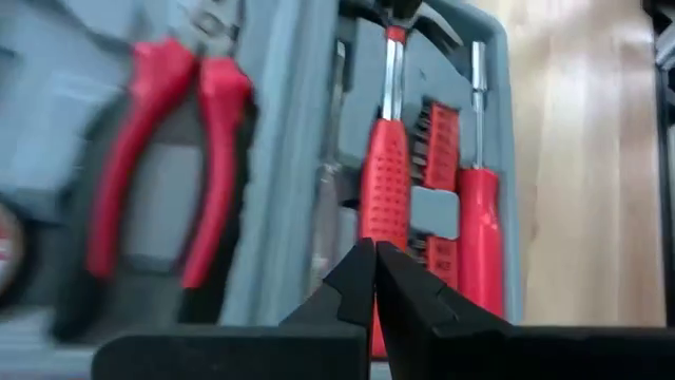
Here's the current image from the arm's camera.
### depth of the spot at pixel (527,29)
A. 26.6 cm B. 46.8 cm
A.

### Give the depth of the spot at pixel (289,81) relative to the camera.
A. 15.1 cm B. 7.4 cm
A.

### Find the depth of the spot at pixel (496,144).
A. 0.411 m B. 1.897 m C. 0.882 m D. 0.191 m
D.

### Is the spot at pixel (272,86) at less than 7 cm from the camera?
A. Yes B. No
B.

